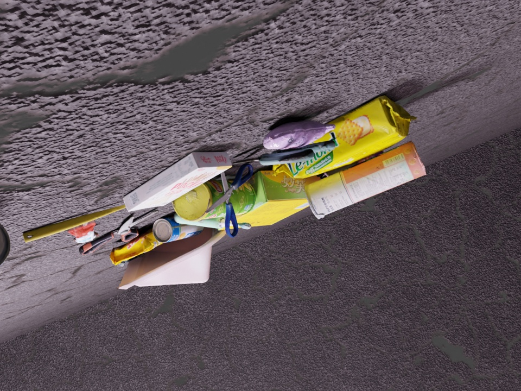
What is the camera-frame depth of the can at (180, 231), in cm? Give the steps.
Edges: (154, 237), (202, 227)
Physical size across the line of sight ≈ 11.0 cm
Size in the image = √((202 − 154)² + (237 − 227)²) = 49 px
Focal length ≈ 500 px
Distance from the camera = focal length × physical size / size in the image = 500 × 11.0 / 49 = 112.2 cm
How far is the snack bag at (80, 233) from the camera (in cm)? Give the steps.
Edges: (68, 232), (95, 222)
Physical size across the line of sight ≈ 4.9 cm
Size in the image = √((95 − 68)² + (232 − 222)²) = 29 px
Distance from the camera = focal length × physical size / size in the image = 500 × 4.9 / 29 = 84.5 cm
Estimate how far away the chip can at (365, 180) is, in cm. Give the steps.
Edges: (309, 203), (419, 157)
Physical size across the line of sight ≈ 22.5 cm
Size in the image = √((419 − 309)² + (203 − 157)²) = 119 px
Distance from the camera = focal length × physical size / size in the image = 500 × 22.5 / 119 = 94.5 cm
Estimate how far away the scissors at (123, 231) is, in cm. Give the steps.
Edges: (82, 254), (156, 208)
Physical size across the line of sight ≈ 17.7 cm
Size in the image = √((156 − 82)² + (254 − 208)²) = 87 px
Distance from the camera = focal length × physical size / size in the image = 500 × 17.7 / 87 = 101.7 cm
